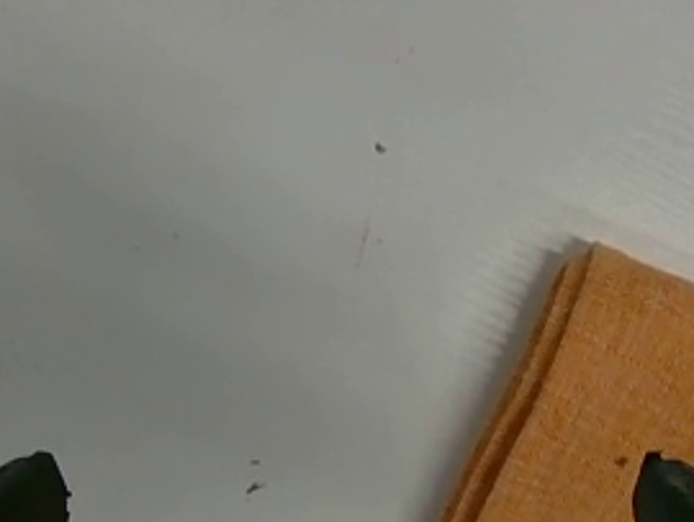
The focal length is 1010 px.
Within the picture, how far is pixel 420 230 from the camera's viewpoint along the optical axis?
317 millimetres

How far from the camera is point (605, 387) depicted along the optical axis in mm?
293

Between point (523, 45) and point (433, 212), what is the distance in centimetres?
5.8

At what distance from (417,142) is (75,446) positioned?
0.14m

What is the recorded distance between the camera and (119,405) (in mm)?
320

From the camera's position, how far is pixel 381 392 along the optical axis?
31.7 centimetres

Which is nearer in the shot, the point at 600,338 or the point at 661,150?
the point at 600,338

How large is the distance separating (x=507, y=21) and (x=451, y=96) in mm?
29

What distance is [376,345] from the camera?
0.32m

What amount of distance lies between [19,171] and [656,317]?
7.90 inches

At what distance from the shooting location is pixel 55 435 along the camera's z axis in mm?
321

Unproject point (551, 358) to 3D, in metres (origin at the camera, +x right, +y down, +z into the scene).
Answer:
(0.061, 0.029, 0.295)

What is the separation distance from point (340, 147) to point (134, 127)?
6.4 cm

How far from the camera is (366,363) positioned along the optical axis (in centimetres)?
31.7

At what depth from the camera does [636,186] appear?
12.35 inches

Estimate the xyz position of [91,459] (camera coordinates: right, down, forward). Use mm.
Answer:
(-81, 63, 321)

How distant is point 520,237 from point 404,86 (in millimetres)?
59

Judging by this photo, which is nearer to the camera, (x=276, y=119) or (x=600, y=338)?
(x=600, y=338)

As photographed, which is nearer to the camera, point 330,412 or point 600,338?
point 600,338

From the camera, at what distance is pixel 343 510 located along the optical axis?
0.32m

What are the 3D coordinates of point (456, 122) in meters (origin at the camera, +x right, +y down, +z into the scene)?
(0.034, -0.043, 0.316)
